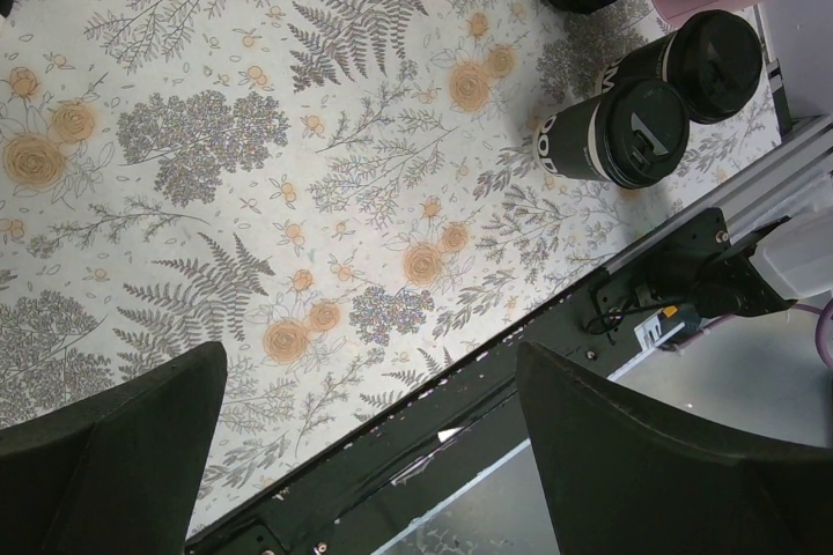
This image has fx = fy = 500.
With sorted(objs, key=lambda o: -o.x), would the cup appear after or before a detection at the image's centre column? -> Before
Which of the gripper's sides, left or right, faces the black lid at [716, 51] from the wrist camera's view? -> Right
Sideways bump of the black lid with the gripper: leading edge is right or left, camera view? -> Right
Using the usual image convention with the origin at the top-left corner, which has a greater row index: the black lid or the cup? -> The cup
